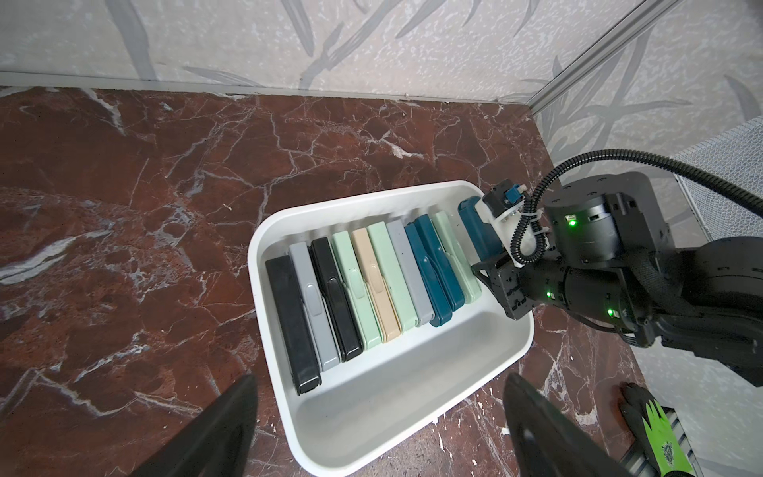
How far is the white storage box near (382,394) from the end of the gripper fingers (centimetres)? Leave out the unit.

27.4

